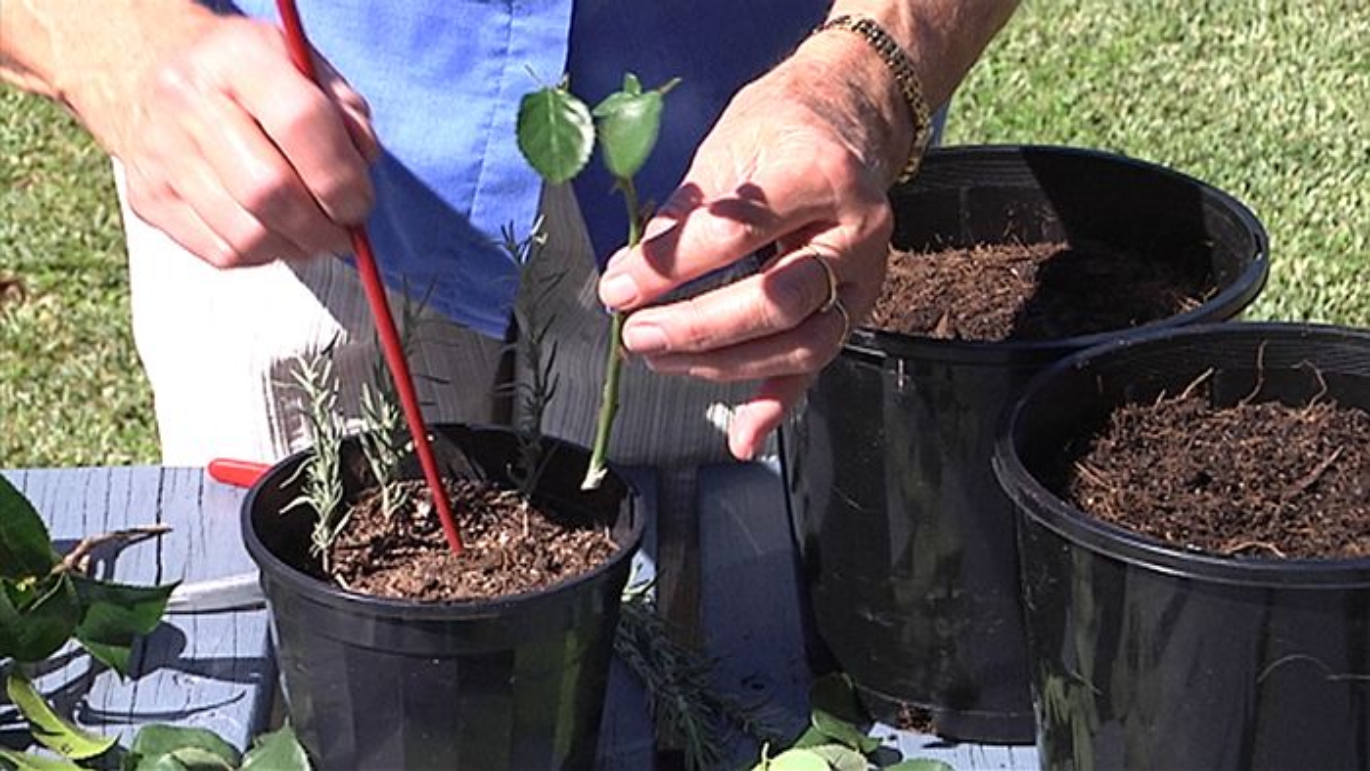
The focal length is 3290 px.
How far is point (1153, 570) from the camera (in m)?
1.390
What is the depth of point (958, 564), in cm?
161.4
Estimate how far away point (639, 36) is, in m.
1.765
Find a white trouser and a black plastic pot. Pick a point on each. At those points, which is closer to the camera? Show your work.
White trouser: at (451, 362), depth ≈ 191.7 cm
Black plastic pot: at (942, 423), depth ≈ 158.1 cm
Comparison: 158.1 < 191.7
Closer to the camera: black plastic pot
